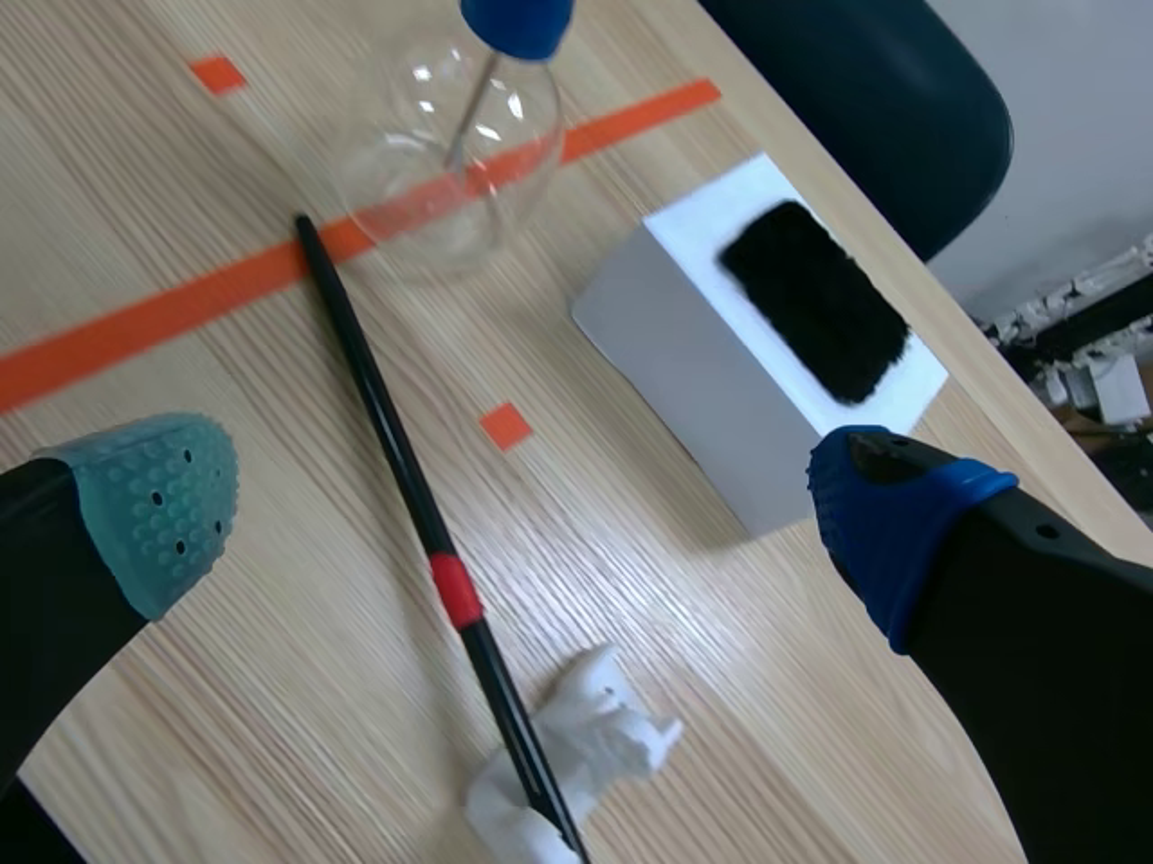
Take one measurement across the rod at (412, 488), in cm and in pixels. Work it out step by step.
True size ≈ 27.1 cm
Endpoints: (297, 216), (558, 830)
Apparent size = √((558 − 297)² + (830 − 216)²) = 667 px
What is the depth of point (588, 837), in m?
0.271
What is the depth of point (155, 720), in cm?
22.4
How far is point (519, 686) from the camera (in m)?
0.283
